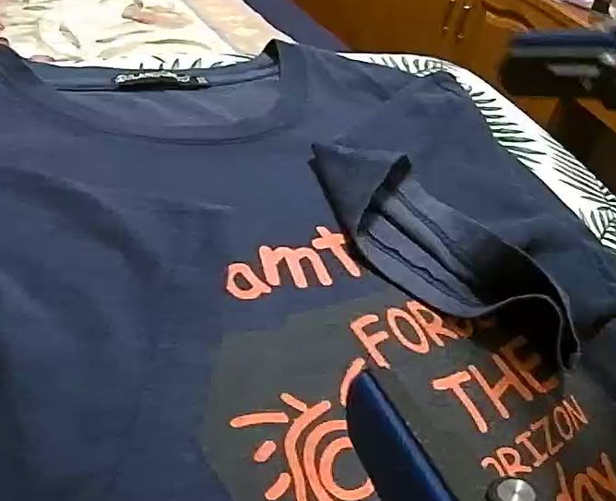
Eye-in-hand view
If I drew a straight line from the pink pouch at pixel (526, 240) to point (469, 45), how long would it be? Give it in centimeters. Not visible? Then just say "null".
null
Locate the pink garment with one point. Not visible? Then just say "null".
null
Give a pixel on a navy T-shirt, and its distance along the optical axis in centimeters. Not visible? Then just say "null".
(73, 268), 20.7 cm
